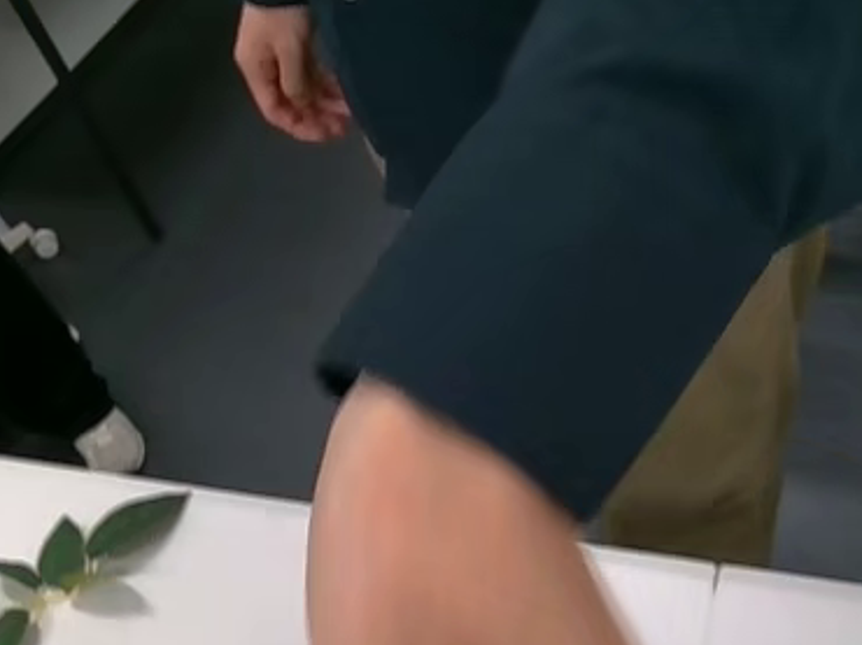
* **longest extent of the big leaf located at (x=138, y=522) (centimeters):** 7
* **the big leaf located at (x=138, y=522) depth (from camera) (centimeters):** 60
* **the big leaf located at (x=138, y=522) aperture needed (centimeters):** 3
